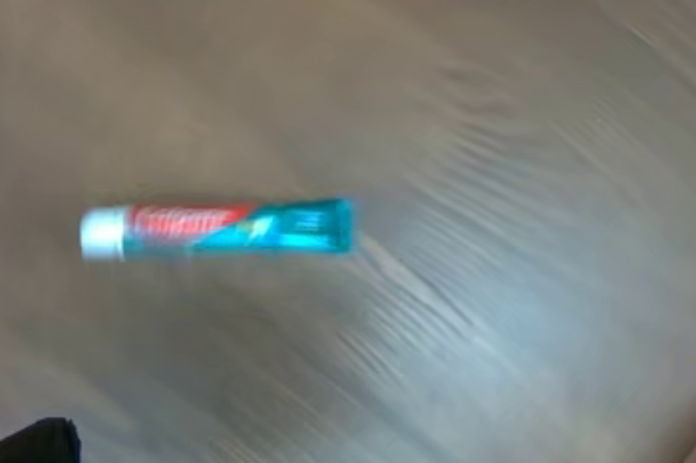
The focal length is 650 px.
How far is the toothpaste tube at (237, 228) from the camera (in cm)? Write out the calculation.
Real size ≈ 15.1 cm
Opposite edges: (80, 231), (350, 226)
Size in pixels = sqrt((350 - 80)^2 + (231 - 226)^2) = 270 px
Distance = focal length * real size / size in pixels = 650 * 15.1 / 270 = 36.4 cm
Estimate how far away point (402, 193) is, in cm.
39.1
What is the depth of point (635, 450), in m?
0.386
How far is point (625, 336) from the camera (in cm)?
39.5
